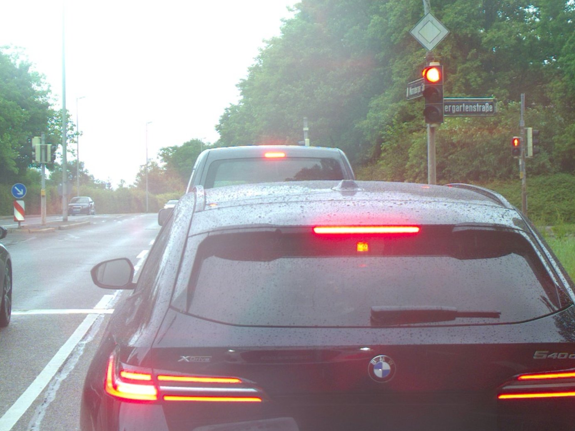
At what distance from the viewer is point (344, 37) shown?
66.5 metres

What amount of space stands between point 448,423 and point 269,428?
0.52 meters

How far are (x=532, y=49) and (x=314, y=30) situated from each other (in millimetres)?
12056

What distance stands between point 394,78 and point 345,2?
494 cm

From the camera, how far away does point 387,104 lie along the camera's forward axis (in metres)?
59.8

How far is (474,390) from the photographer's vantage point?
4193mm

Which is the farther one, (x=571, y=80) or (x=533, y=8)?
(x=533, y=8)

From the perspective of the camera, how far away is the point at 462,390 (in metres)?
4.21

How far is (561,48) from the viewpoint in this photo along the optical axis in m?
59.2

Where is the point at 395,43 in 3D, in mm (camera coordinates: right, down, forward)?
(4831, -7663, 63777)

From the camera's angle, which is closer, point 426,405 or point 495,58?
point 426,405

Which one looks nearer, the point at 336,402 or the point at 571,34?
the point at 336,402

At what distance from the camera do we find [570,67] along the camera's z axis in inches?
2271

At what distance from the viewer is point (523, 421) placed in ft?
14.1

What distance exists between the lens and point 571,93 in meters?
53.2

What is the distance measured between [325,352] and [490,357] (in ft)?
1.57

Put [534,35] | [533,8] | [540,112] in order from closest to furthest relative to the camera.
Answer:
[540,112]
[534,35]
[533,8]

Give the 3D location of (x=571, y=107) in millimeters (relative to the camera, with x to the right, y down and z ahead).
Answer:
(10369, -3924, 52424)

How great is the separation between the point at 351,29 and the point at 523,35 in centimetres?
1049

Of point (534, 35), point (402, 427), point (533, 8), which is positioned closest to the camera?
point (402, 427)

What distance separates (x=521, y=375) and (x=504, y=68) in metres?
58.4

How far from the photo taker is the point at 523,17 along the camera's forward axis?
202 feet

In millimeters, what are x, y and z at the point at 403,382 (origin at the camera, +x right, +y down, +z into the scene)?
(339, 484, 4176)
